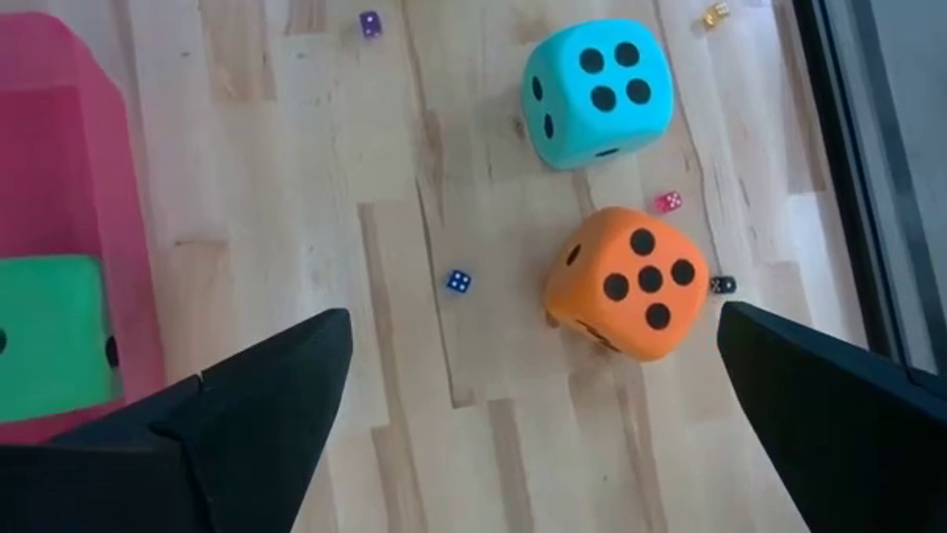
> In standard image coordinates, is the x value of the green die at 57,377 greater than half the image width?
no
> If the hand sits mid-frame, which side of it, left or right, has less room to spare because of the pink tray at 71,213?
left
